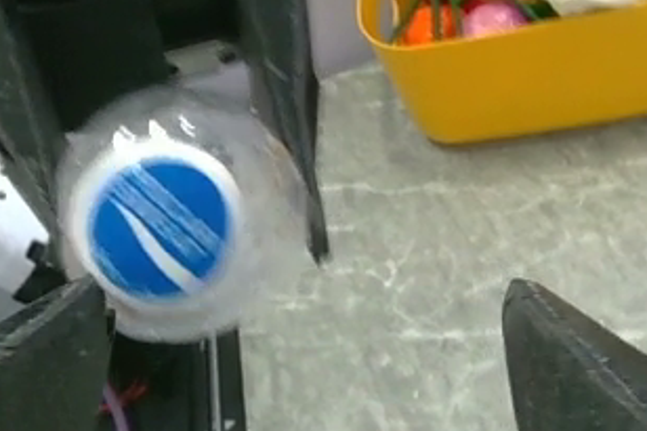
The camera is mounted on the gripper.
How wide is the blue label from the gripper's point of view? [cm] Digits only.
2.5
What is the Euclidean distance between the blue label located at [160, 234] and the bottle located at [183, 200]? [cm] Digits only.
0.7
